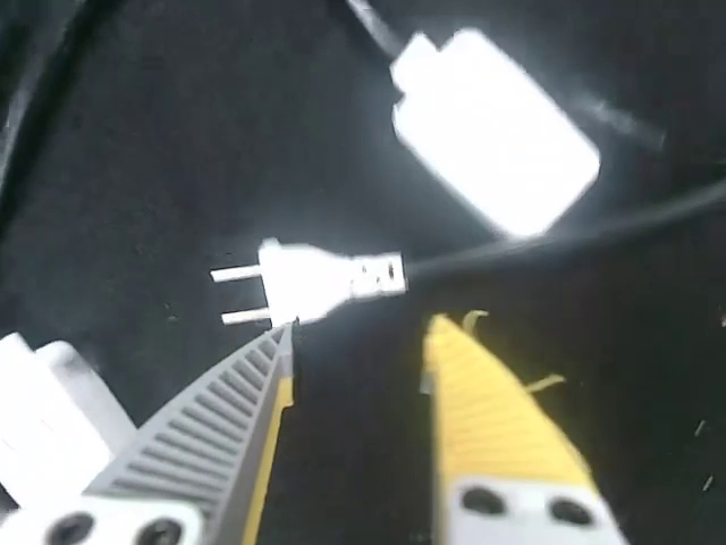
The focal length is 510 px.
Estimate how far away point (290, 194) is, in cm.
13.8
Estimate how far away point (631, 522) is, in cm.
17.8
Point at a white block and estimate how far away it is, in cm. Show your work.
Location: (494, 131)
Opposite edges: (406, 49), (566, 210)
Span in the image = √((566 - 406)² + (210 - 49)²) = 227 px
Real span ≈ 6.2 cm
Depth = focal length × real span / span in the image = 510 × 6.2 / 227 = 13.9 cm
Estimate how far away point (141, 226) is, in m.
0.136
